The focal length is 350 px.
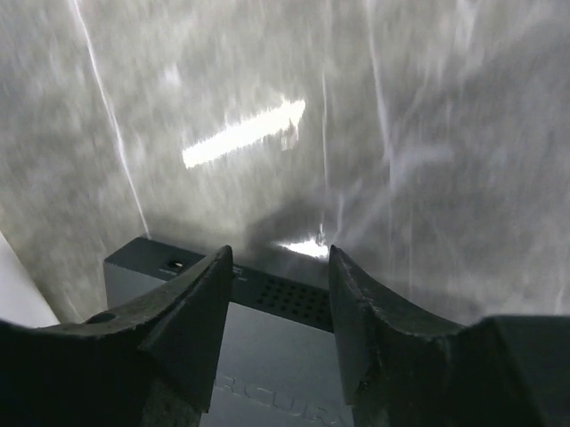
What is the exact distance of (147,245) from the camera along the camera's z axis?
168mm

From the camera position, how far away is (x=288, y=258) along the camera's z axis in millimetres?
156

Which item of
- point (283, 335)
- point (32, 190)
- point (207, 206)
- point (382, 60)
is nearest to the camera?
point (382, 60)

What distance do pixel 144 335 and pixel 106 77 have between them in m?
0.12

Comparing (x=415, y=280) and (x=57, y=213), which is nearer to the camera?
(x=415, y=280)

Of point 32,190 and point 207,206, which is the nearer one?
point 207,206

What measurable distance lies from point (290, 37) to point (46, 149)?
0.13 meters

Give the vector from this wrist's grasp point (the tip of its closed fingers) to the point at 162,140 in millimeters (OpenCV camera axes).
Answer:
(-50, -49, 0)

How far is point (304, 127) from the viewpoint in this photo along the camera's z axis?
13.1 centimetres

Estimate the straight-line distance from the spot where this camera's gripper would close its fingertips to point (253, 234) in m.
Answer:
0.02

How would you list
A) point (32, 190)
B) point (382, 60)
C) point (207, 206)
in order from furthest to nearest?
1. point (32, 190)
2. point (207, 206)
3. point (382, 60)

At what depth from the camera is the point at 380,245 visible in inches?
5.57

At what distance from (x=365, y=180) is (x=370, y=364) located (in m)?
0.08

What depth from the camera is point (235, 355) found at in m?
0.15

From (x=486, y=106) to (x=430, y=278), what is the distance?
0.07 metres

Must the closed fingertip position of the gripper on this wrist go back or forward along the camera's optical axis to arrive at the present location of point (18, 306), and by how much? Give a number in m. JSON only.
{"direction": "forward", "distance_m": 0.054}

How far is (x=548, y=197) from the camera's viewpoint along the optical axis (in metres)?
0.12

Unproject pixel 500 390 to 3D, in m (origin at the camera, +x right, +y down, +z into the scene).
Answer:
(0.019, 0.016, 0.032)

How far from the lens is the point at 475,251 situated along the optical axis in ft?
0.43

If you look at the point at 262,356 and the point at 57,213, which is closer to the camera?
the point at 262,356

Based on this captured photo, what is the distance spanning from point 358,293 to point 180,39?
11.1cm

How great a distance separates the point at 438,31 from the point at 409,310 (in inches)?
3.36

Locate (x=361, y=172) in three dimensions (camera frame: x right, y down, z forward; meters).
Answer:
(0.026, -0.015, 0.132)

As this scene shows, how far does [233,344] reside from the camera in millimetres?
146

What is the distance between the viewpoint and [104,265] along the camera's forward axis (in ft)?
0.51

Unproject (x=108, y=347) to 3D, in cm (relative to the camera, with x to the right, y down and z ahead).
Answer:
(-2.7, 2.0, 5.2)

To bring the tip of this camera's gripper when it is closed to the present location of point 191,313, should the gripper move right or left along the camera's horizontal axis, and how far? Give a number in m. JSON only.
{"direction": "left", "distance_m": 0.021}
